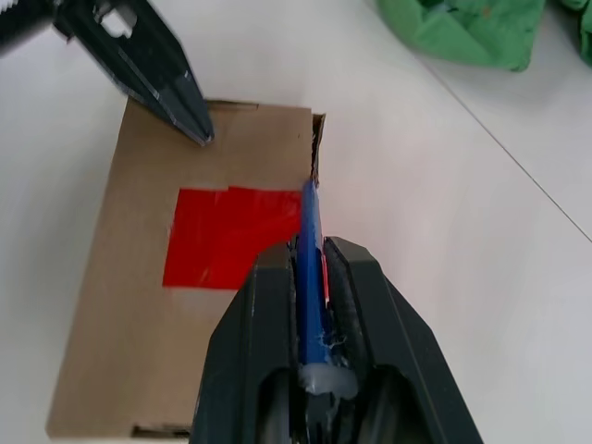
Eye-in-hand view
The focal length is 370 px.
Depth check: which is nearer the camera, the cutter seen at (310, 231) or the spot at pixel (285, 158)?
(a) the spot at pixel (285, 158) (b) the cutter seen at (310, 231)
b
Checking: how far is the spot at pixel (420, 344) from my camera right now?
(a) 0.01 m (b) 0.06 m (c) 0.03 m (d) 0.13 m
b
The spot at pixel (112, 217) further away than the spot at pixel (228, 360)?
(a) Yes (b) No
a
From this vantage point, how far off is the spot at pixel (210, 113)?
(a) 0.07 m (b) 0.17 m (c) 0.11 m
b
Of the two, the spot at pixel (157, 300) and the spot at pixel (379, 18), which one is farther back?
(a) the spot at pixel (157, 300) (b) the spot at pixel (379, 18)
b
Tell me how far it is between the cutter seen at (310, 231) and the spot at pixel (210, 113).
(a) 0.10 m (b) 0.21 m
a
